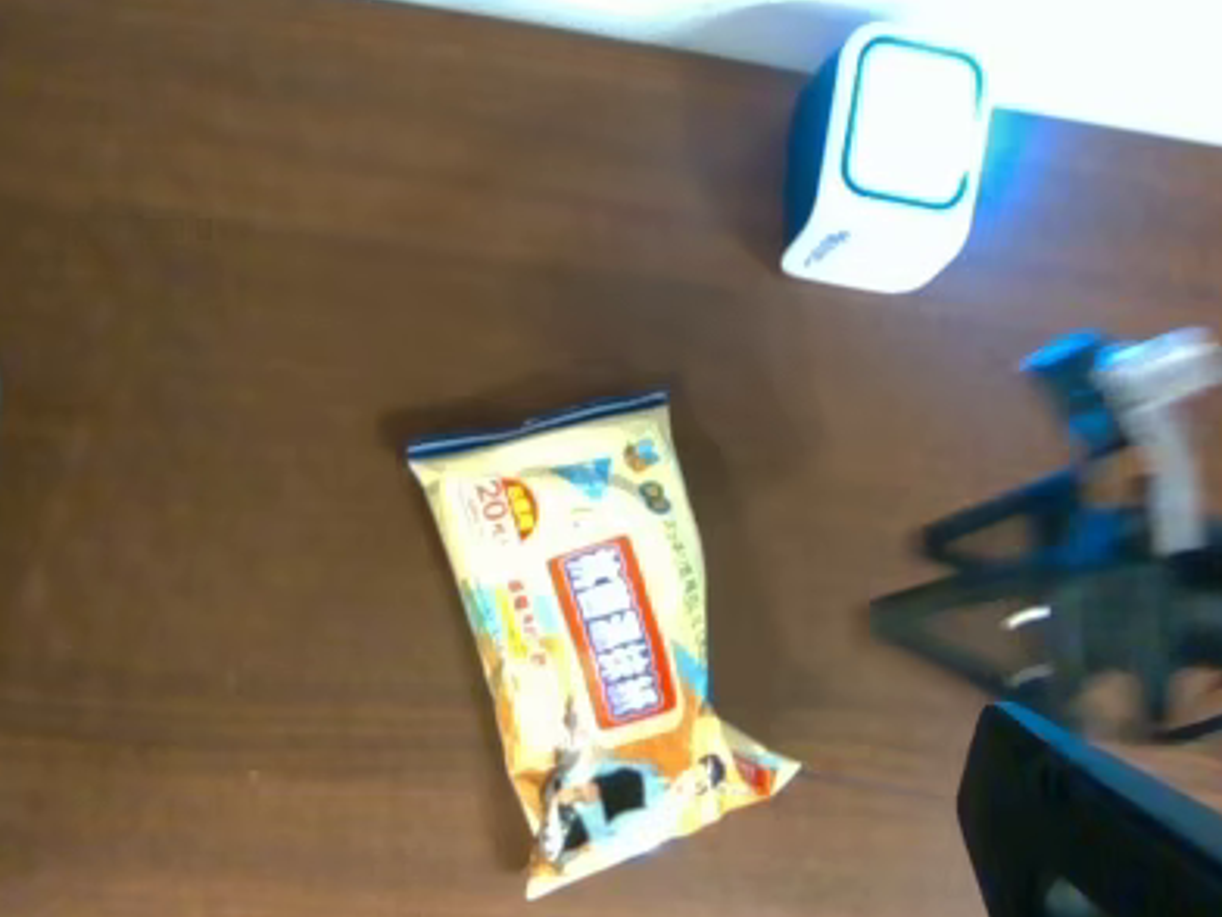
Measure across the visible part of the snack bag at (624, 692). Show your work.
True size ≈ 20.6 cm
Opposite edges: (550, 420), (665, 841)
Size in the image = √((665 - 550)² + (841 - 420)²) = 436 px
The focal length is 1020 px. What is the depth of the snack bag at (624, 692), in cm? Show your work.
Depth = focal length × true size / size in the image = 1020 × 20.6 / 436 = 48.2 cm
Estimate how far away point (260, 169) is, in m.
0.552
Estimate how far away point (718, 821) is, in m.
0.505
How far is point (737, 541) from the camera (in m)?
0.544
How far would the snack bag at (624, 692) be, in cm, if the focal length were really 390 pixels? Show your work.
Depth = focal length × true size / size in the image = 390 × 20.6 / 436 = 18.4 cm
